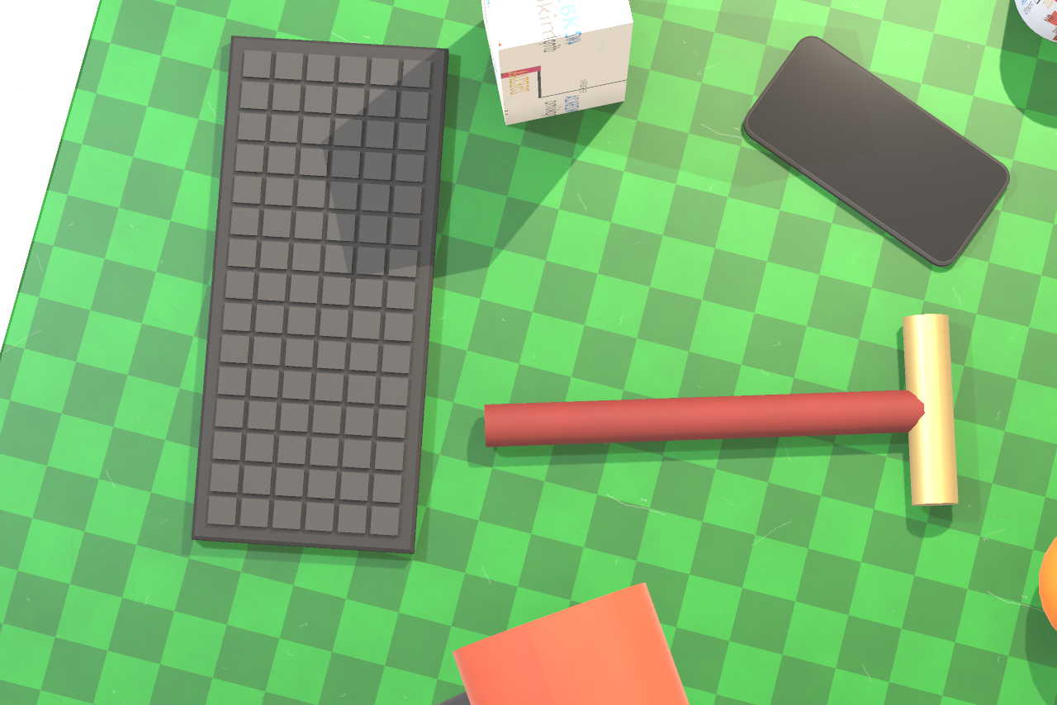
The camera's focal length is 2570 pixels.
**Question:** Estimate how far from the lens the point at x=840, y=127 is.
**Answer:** 1.5 m.

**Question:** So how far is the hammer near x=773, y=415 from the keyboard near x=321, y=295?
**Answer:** 0.3 m.

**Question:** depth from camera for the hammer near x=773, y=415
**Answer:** 1.5 m.

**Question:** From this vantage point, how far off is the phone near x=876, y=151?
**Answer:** 1.5 m.

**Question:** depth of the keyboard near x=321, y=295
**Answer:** 1.5 m.

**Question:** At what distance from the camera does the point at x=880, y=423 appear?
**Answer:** 1.5 m.

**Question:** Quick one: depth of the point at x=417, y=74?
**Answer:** 1.5 m.

